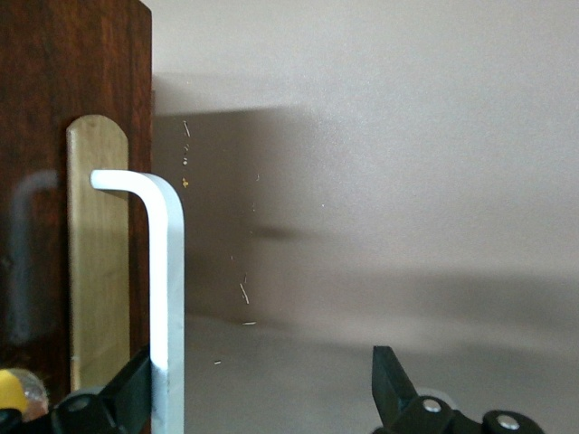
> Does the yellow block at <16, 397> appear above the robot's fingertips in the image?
no
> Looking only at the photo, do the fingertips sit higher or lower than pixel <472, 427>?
higher
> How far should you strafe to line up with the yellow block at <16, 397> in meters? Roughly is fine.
0.09 m left
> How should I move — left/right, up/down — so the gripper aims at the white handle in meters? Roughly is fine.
0.04 m left; 0.07 m up
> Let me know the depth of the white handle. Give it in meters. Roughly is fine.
0.13 m
